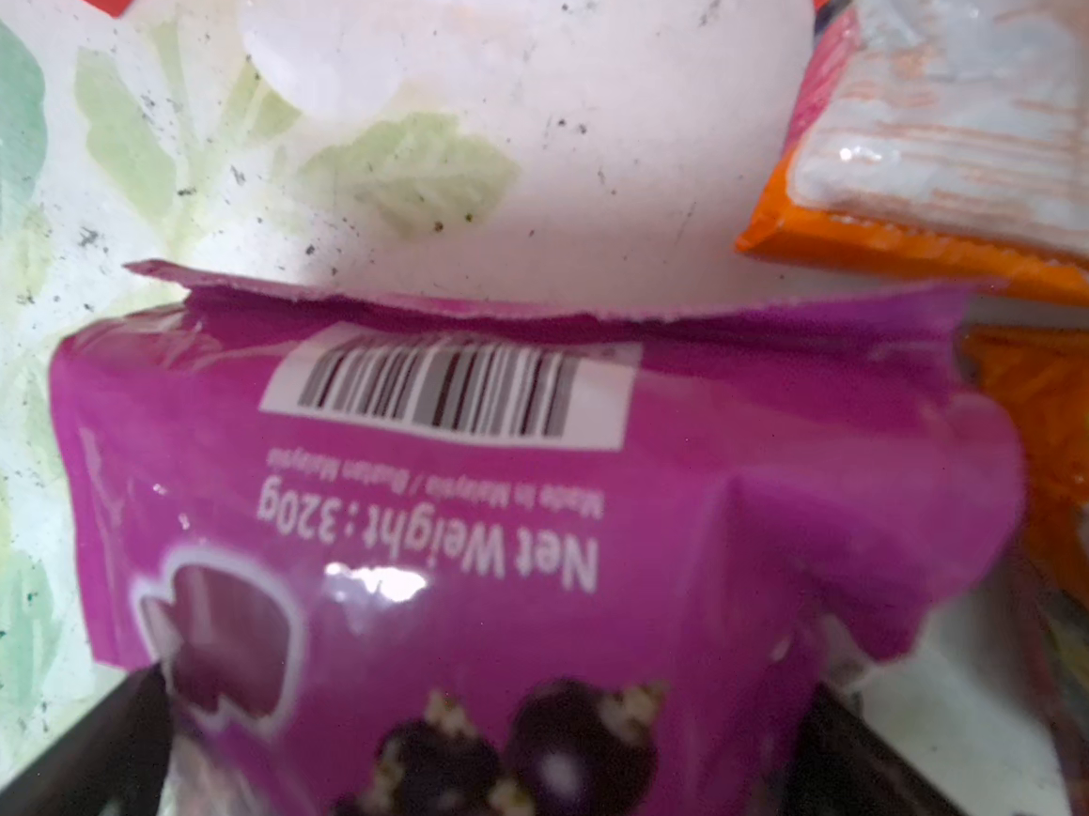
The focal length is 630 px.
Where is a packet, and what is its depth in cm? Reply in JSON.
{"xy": [477, 547], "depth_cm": 6.5}
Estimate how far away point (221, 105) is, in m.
0.16
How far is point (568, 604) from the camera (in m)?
0.06
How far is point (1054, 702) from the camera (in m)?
0.13
